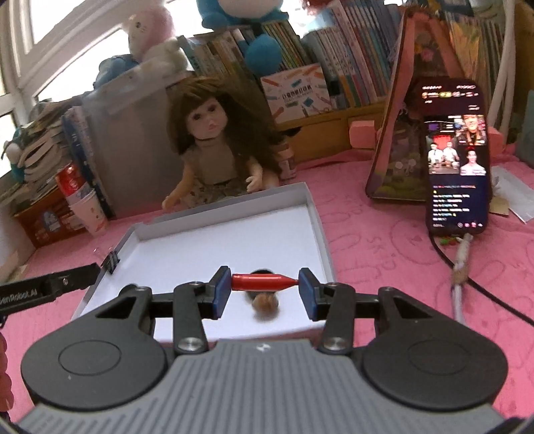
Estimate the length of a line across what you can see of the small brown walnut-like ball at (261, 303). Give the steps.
Actual size ≈ 2.4 cm
Opposite edges: (252, 303), (278, 303)
Apparent size = 278 − 252 = 26 px
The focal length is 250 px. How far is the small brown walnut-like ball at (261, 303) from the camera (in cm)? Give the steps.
Distance = focal length × actual size ÷ apparent size = 250 × 2.4 ÷ 26 = 23.1 cm
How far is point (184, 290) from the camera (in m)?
0.089
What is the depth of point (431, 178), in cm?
22.0
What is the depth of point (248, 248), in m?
0.310
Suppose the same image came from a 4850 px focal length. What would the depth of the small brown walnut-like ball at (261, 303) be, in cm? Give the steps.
Distance = focal length × actual size ÷ apparent size = 4850 × 2.4 ÷ 26 = 447.7 cm
